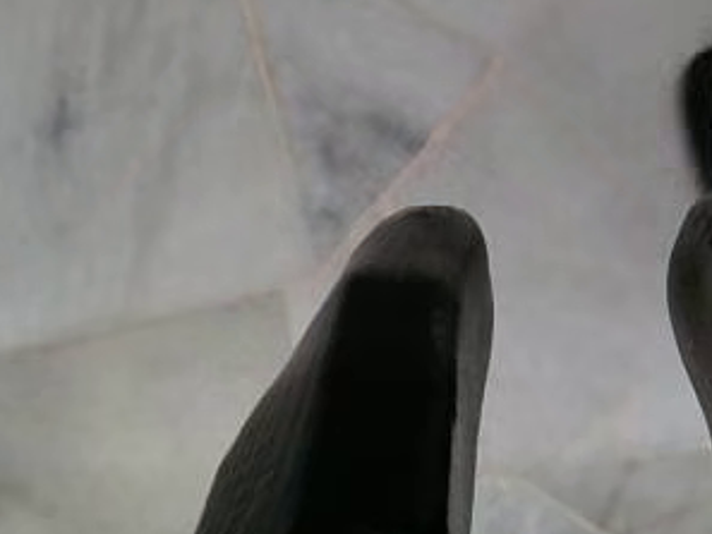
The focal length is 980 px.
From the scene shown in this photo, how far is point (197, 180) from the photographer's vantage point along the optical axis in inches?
28.61

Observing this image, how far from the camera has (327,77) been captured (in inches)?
26.98

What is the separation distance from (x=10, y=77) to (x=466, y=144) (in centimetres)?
34.6

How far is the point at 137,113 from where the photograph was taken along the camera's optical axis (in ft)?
2.40

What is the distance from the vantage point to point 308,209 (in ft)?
2.31

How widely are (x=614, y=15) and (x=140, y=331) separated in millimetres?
414

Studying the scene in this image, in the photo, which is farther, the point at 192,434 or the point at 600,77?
the point at 192,434

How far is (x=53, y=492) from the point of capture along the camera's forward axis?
80.7 cm

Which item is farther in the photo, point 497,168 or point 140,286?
point 140,286

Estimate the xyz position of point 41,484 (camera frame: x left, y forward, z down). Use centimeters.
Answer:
(23.5, 80.9, 16.4)

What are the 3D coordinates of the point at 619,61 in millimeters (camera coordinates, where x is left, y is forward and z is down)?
(-175, 627, -137)

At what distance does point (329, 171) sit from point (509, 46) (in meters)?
0.15

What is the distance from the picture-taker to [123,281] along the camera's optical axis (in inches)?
29.84

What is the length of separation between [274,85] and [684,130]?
28.7 cm

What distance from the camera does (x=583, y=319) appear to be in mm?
664

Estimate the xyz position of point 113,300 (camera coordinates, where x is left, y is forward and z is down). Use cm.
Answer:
(17.5, 76.3, 2.3)

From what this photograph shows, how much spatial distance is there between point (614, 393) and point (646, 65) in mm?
228

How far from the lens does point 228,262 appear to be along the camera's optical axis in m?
0.73

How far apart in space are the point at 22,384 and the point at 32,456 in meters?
0.06

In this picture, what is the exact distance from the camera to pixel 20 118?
761 millimetres
